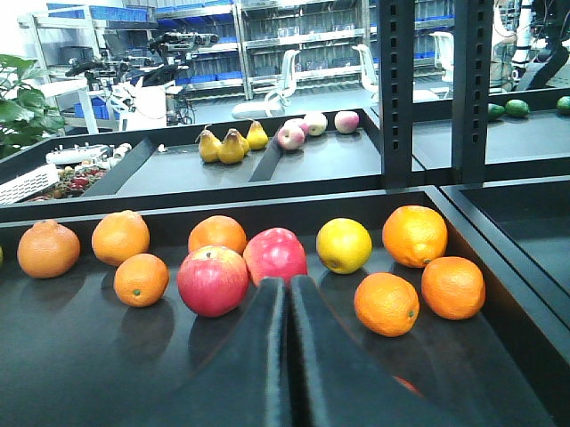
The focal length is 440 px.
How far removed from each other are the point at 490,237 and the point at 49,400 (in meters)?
0.573

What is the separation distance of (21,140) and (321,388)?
2560 millimetres

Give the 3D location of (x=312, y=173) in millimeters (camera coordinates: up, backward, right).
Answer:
(70, -1127, 63)

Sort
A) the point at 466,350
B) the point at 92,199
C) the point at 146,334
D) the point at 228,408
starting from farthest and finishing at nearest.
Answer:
the point at 92,199 > the point at 146,334 > the point at 466,350 > the point at 228,408

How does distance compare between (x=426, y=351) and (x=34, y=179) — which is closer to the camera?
(x=426, y=351)

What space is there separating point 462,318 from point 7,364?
562 millimetres

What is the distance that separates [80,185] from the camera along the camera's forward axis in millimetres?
1190

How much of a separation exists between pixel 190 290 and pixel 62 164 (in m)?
1.039

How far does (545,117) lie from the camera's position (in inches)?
55.12

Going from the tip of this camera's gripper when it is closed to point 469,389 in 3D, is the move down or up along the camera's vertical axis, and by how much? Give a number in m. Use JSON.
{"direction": "down", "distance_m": 0.157}

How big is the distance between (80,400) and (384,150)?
0.589 metres

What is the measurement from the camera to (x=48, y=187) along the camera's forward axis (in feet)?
3.692

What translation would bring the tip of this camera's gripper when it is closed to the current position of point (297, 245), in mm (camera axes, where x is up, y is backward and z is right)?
(-31, -503, 15)

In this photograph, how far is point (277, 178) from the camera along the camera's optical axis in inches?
44.27

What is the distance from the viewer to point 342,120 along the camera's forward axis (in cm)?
143.8

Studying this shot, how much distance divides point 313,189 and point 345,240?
26.9 centimetres

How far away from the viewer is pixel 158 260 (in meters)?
0.664

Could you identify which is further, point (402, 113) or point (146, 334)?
point (402, 113)

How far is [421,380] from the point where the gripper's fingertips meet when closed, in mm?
404

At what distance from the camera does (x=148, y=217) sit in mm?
812

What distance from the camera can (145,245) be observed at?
76.7 centimetres

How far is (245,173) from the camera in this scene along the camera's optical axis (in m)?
1.206

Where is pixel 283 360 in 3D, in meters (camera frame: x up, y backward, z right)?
(-0.039, -0.108, -0.001)

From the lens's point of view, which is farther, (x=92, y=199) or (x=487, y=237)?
(x=92, y=199)

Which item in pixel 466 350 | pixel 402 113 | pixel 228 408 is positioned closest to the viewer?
pixel 228 408

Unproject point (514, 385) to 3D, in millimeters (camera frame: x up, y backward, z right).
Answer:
(-183, -448, 225)

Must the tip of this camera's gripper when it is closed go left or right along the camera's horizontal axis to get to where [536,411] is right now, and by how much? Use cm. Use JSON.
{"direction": "right", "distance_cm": 23.0}
